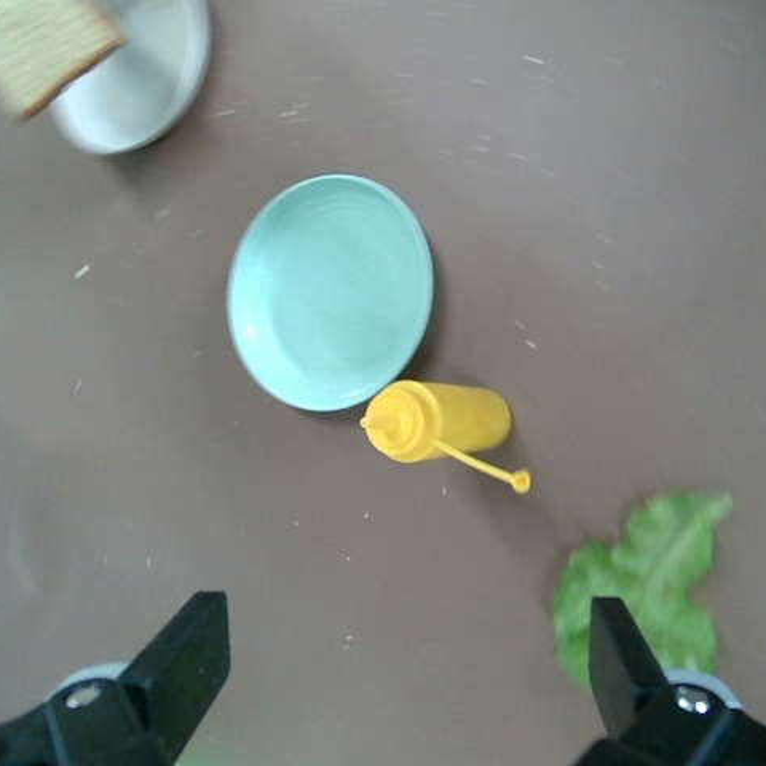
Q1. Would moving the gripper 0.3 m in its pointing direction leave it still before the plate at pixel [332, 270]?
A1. Yes

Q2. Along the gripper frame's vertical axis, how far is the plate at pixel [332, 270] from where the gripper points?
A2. Move 0.116 m up.

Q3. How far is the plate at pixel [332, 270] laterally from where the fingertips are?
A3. Around 0.093 m left.

